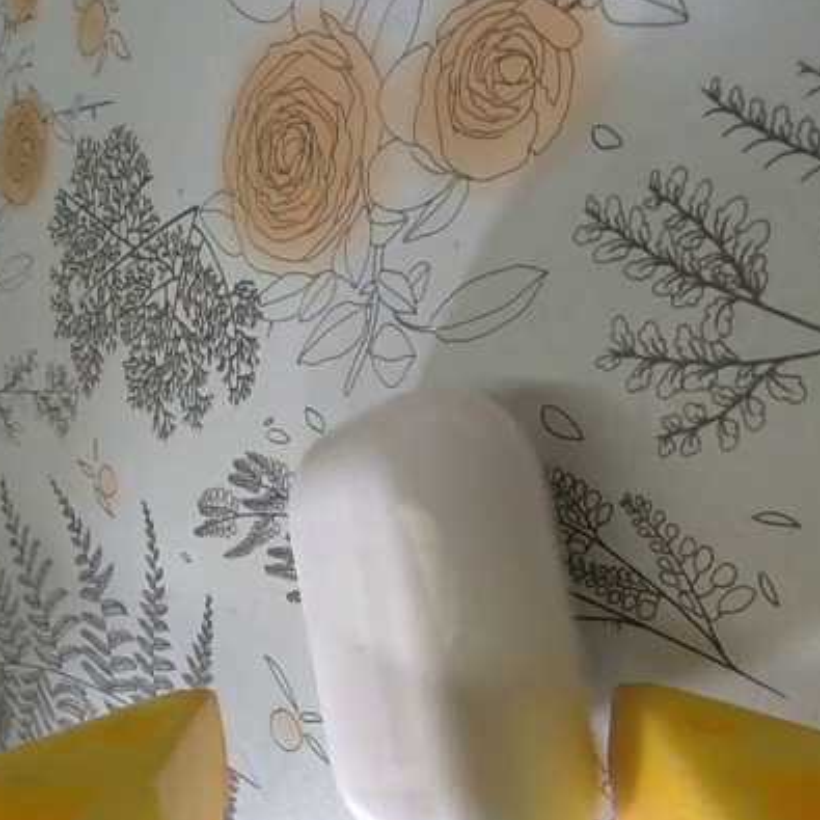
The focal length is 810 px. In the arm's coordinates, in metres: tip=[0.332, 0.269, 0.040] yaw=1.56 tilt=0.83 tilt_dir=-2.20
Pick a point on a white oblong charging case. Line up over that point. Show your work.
White oblong charging case: pixel (441, 619)
Spot straight below the gripper: (419, 729)
Gap right in the image ≈ 0.004 m
Gap up in the image ≈ 0.014 m
Image right, in the arm's axes = (cos(yaw), sin(yaw)) = (cos(1.56), sin(1.56)) = (0.011, 1.000)
Image up, in the arm's axes = (-sin(yaw), cos(yaw)) = (-1.000, 0.011)
Move = gap right × image right + gap up × image up = 0.004 × (0.011, 1.000) + 0.014 × (-1.000, 0.011) = (-0.014, 0.004) m
New position = tip + move = (0.332, 0.269) + (-0.014, 0.004) = (0.318, 0.273) m
Distance to move = √((-0.014)² + 0.004²) = 0.015 m
Lined up before moving (within 0.02 m)? 0.015 < 0.02, so yes
